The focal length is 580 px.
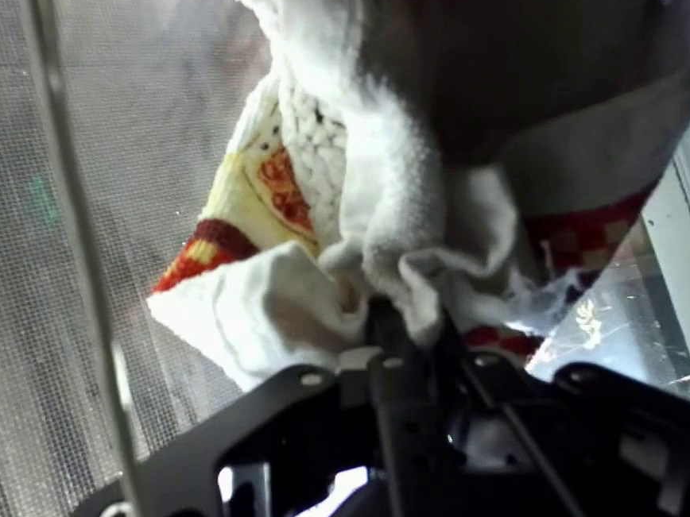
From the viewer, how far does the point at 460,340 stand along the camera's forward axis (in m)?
0.145

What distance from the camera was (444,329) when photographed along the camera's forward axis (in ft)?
0.485

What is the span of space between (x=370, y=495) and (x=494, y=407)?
3.1cm

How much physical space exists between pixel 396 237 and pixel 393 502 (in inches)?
3.24

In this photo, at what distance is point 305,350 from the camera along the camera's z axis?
0.480ft

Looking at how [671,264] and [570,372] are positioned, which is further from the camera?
[671,264]

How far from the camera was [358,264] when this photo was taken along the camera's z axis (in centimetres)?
15.8

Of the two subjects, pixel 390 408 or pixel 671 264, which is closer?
pixel 390 408

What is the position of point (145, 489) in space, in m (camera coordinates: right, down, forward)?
(-0.030, 0.035, 0.087)

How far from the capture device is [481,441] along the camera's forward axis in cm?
11.6

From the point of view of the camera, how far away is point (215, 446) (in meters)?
0.097

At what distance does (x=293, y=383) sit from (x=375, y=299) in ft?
0.161

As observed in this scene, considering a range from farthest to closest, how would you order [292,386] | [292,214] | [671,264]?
[671,264] → [292,214] → [292,386]

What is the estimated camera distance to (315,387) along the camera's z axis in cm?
11.6

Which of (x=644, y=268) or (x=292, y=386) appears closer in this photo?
(x=292, y=386)

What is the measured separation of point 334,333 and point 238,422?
0.049 m

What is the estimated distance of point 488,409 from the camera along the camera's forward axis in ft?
0.368

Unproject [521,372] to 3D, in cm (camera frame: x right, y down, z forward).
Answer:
(3.8, 2.4, 12.8)

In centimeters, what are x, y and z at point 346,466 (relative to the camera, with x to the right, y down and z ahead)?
(0.0, 4.5, 12.5)

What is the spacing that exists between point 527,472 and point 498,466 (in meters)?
0.014

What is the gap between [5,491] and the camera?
0.490m

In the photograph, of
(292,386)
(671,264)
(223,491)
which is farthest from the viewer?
(671,264)
